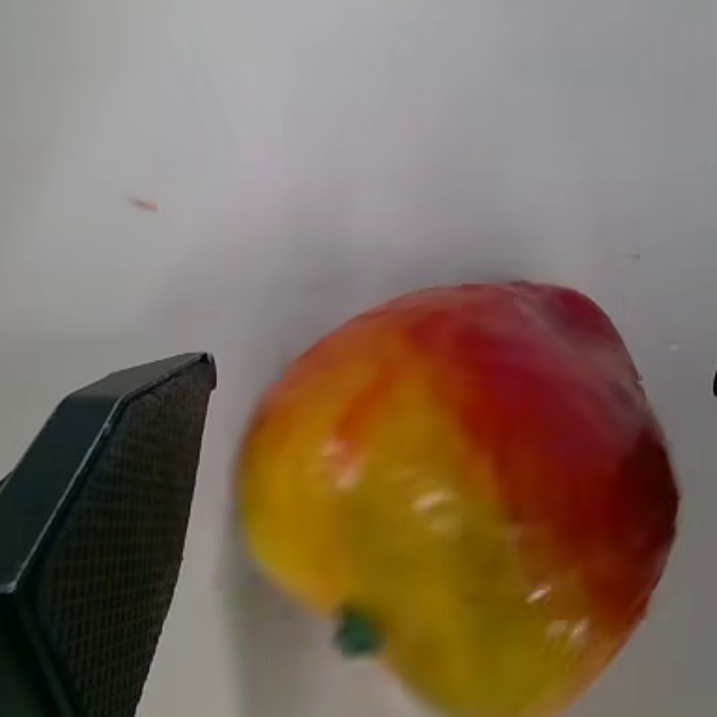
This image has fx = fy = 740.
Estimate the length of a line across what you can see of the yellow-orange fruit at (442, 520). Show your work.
Real size: about 5.2 cm
Edge pixels: (337, 627), (622, 341)
Apparent size = sqrt((622 - 337)^2 + (627 - 341)^2) = 404 px
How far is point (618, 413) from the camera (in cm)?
8.6
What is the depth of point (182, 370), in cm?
9.1
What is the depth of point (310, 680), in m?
0.10
